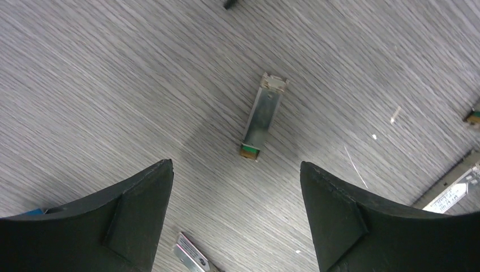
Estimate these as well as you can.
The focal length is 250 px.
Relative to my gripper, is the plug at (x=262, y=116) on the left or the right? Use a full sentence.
In the photo, the plug at (x=262, y=116) is found to the right of the gripper.

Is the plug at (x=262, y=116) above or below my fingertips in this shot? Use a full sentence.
In the shot, the plug at (x=262, y=116) is above the fingertips.

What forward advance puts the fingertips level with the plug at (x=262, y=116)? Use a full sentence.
The approach-axis offset between the TCP and the plug at (x=262, y=116) is 1.8 cm.

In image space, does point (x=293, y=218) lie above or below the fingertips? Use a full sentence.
In the photo, point (x=293, y=218) is below the fingertips.

